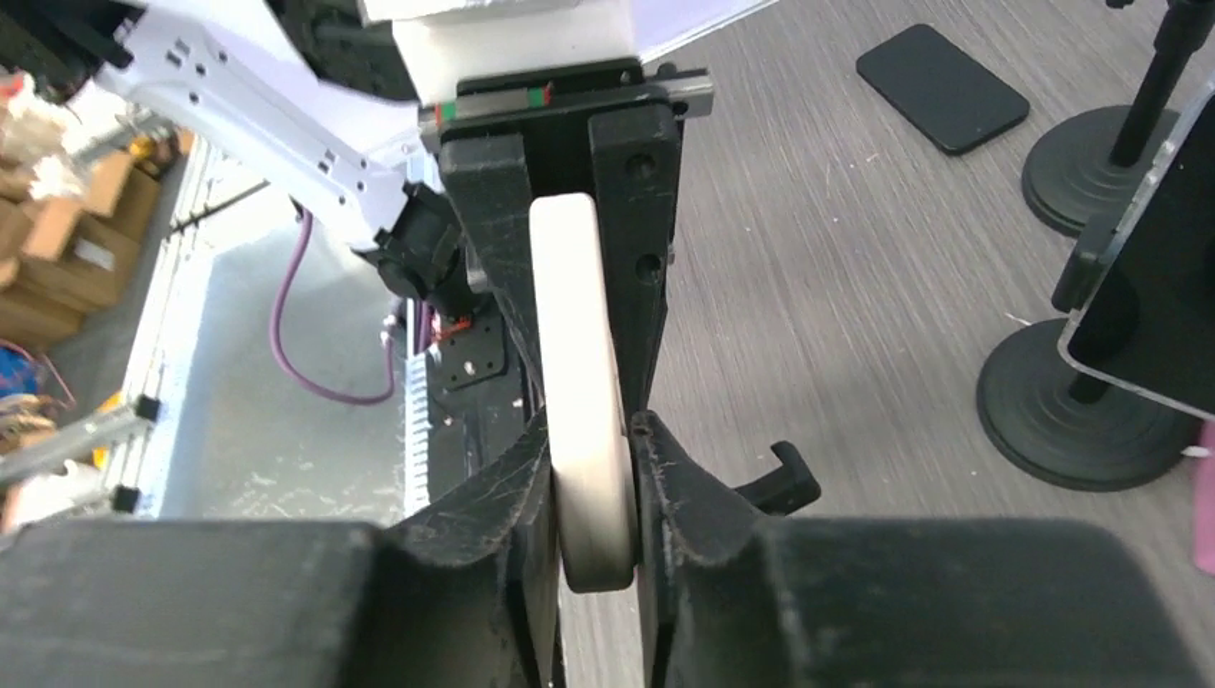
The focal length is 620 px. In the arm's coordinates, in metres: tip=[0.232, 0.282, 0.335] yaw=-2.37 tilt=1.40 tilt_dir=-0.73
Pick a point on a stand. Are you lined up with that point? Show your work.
Stand: pixel (1078, 430)
Where the gripper would land, going straight down: (787, 590)
Offset right in the image ≈ 0.186 m
Offset up in the image ≈ 0.078 m
Image right, in the arm's axes = (cos(yaw), sin(yaw)) = (cos(-2.37), sin(-2.37)) = (-0.717, -0.697)
Image up, in the arm's axes = (-sin(yaw), cos(yaw)) = (0.697, -0.717)
Move = offset right × image right + offset up × image up = 0.186 × (-0.717, -0.697) + 0.078 × (0.697, -0.717) = (-0.079, -0.186) m
Target = tip + move = (0.232, 0.282) + (-0.079, -0.186) = (0.153, 0.096) m
Length of the move = √((-0.079)² + (-0.186)²) = 0.202 m
Lined up (within 0.02 m)? 0.202 ≥ 0.02, so no
